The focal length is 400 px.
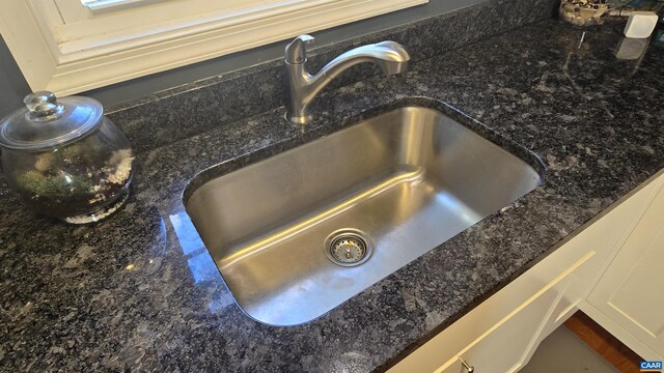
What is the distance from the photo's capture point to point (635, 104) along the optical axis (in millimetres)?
948

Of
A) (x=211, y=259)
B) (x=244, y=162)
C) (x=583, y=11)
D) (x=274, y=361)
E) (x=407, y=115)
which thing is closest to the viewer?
(x=274, y=361)

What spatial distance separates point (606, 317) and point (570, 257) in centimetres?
73

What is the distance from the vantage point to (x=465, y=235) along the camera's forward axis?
2.15ft

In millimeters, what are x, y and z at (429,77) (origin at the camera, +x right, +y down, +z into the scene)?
(260, -294, 1074)

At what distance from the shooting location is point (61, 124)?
597 mm

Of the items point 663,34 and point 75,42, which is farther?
point 663,34

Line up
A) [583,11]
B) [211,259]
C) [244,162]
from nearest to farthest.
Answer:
[211,259] → [244,162] → [583,11]

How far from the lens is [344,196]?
3.42 ft

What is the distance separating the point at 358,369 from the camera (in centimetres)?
49

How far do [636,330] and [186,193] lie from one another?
139cm

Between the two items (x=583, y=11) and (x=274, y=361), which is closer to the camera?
(x=274, y=361)

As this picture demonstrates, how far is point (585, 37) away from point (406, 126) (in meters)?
0.71

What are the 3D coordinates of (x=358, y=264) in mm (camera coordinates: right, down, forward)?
(60, 177, 903)

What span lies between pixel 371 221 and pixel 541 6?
3.08 feet

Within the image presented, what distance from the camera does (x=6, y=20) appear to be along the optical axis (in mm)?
629

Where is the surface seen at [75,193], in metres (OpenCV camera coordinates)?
(-0.40, 0.01, 0.62)

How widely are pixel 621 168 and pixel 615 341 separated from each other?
3.19 ft

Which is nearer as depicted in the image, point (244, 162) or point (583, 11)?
point (244, 162)

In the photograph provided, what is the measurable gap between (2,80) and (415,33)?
2.96 ft

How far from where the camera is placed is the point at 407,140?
1060 mm

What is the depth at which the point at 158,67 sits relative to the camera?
31.1 inches

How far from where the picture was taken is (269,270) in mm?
885
